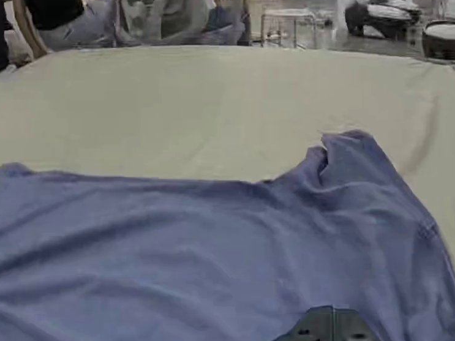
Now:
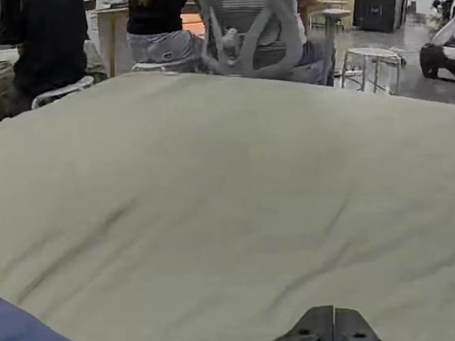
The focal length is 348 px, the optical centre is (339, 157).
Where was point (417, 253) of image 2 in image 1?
[260, 176]
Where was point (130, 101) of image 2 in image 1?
[44, 80]
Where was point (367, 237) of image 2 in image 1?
[218, 167]
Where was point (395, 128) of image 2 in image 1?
[279, 76]
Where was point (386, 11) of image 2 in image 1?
out of view
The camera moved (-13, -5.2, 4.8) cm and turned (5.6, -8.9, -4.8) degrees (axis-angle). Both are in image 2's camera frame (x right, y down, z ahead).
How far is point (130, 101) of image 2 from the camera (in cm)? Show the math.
Same point in image 1: (44, 80)
Lens distortion: too large to triangulate
Depth by eye ≈ 89.2 cm
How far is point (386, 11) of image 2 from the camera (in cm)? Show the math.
Same point in image 1: out of view, so can't triangulate
Depth by eye ≈ 664.7 cm
